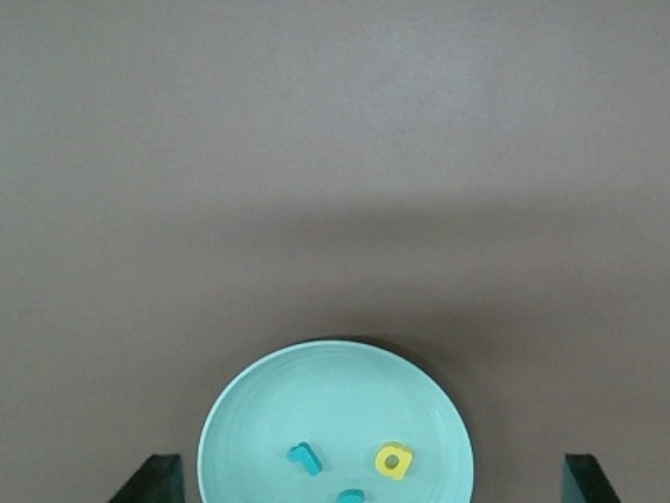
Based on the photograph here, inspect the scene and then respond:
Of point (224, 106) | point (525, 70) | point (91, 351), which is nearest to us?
point (525, 70)

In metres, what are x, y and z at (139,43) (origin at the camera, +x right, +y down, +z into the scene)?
(-0.134, -0.144, 0.456)

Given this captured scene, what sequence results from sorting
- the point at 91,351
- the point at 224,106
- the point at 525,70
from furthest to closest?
the point at 91,351 → the point at 224,106 → the point at 525,70

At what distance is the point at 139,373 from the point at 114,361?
0.02m

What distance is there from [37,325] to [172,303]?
4.06 inches

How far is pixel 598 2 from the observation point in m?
0.41

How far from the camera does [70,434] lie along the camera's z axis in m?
0.52

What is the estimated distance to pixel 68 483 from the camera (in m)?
0.52

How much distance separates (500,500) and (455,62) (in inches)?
12.90

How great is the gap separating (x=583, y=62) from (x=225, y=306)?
308 mm

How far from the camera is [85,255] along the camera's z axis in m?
0.49

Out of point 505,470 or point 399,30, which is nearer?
point 399,30

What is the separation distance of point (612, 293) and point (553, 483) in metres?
0.15

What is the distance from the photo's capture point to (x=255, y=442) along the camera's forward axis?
19.38 inches

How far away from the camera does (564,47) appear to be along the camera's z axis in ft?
1.37

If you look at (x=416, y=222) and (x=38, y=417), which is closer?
(x=416, y=222)

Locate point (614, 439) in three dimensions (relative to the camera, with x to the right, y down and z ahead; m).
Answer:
(0.210, 0.141, 0.464)

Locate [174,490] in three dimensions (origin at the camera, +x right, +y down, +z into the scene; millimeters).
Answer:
(-36, 54, 154)

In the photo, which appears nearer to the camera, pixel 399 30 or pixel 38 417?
pixel 399 30

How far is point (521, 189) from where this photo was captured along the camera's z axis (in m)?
0.44

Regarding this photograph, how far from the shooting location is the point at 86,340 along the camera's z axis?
0.50 metres

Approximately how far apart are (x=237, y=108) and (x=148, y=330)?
0.18m

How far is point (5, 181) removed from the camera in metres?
0.48
